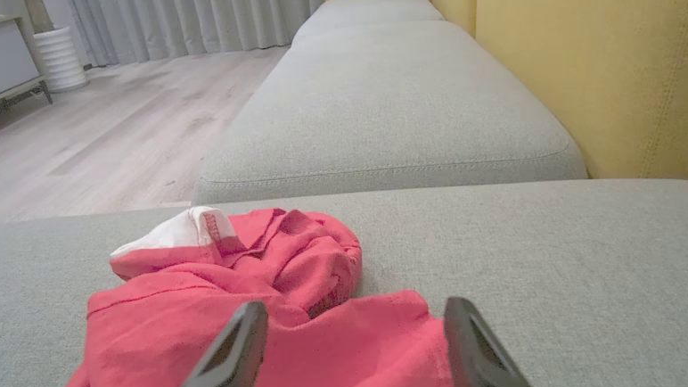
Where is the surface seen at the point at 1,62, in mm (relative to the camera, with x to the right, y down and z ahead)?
(-1863, -705, 2516)

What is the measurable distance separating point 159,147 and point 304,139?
138.5 cm

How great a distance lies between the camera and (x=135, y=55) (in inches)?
150.26

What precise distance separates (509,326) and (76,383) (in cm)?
23.1

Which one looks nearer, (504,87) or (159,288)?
(159,288)

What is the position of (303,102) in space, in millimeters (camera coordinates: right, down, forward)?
(-68, -149, 780)

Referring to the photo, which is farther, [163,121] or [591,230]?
[163,121]

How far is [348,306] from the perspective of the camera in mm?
225

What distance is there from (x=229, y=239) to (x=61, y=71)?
3464mm

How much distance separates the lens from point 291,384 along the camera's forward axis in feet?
0.644

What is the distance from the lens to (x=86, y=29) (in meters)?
3.749

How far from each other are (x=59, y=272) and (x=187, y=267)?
0.663ft

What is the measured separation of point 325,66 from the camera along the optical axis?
3.266 ft

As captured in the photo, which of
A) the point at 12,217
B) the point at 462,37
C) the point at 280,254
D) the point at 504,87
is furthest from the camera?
the point at 12,217

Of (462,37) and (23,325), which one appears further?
(462,37)

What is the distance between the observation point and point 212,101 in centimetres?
240.6

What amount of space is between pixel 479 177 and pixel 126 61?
3.923 metres

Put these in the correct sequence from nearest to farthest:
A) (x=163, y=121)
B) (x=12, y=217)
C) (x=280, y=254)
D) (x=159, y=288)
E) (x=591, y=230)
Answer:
(x=159, y=288) < (x=280, y=254) < (x=591, y=230) < (x=12, y=217) < (x=163, y=121)

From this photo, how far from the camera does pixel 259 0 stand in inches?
140.41

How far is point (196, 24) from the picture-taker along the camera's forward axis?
3.700 meters

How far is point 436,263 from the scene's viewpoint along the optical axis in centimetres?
31.3

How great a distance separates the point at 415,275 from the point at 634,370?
0.140 m

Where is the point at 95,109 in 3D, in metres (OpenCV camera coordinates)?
(-1.392, -0.464, 2.586)
